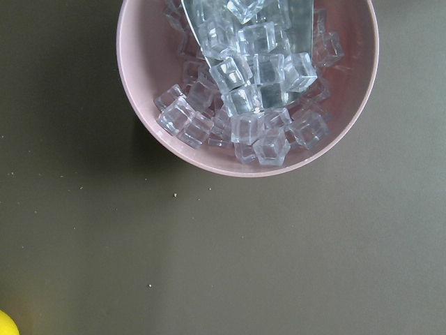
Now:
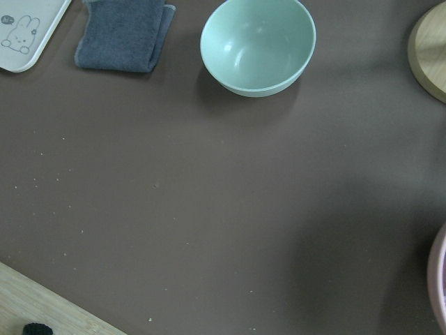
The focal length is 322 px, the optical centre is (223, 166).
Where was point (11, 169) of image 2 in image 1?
out of view
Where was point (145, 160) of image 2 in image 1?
out of view
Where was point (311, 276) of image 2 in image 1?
[64, 107]
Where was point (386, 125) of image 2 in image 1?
out of view
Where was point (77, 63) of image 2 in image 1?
out of view
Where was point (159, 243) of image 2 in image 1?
out of view
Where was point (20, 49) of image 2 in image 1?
out of view
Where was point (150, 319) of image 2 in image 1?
out of view
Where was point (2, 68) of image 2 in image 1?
out of view
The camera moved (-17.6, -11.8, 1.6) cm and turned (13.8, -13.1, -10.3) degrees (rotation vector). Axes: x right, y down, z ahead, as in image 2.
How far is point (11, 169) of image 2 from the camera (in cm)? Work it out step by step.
In image 1: out of view, so can't triangulate
Depth by eye ≈ 46.2 cm
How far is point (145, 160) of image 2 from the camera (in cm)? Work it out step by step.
In image 1: out of view, so can't triangulate
Depth by eye ≈ 42.6 cm
